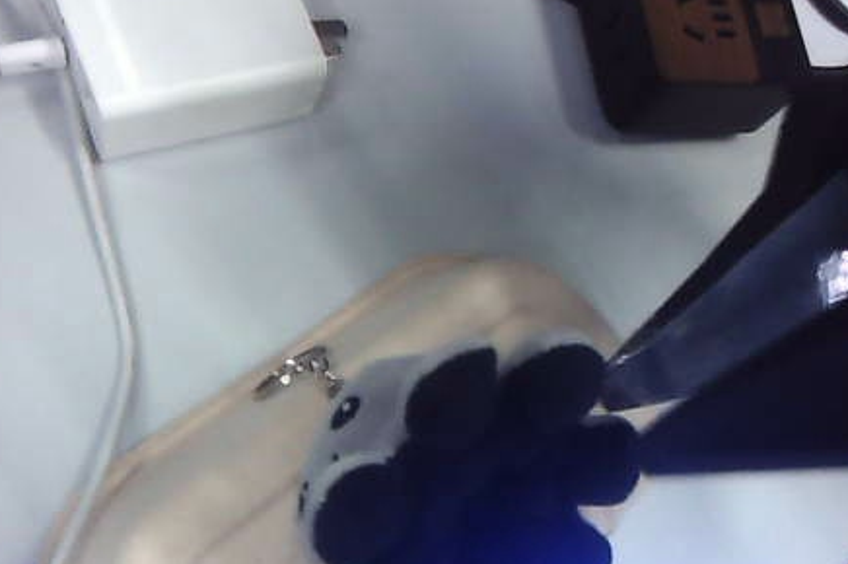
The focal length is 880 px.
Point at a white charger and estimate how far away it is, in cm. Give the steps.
Position in the image: (193, 47)
Edges: (72, 69), (310, 19)
Size in pixels = √((310 − 72)² + (69 − 19)²) = 243 px
Real size ≈ 6.8 cm
Depth = focal length × real size ÷ size in pixels = 880 × 6.8 ÷ 243 = 24.6 cm
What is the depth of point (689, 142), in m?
0.343
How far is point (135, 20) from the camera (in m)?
0.242
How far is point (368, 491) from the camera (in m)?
0.159
